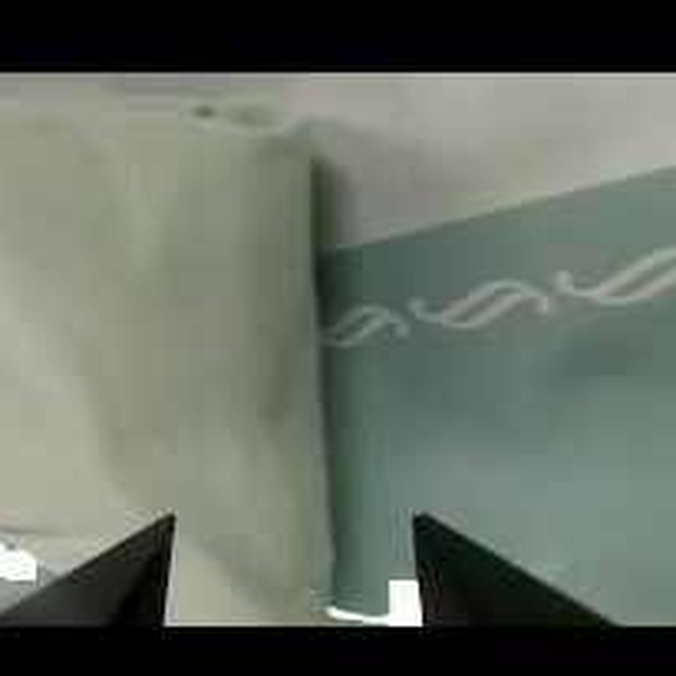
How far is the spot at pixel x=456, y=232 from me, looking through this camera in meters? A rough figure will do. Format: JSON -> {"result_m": 0.18}
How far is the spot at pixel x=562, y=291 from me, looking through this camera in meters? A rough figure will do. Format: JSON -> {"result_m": 0.17}
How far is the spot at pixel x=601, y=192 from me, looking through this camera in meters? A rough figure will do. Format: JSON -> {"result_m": 0.16}
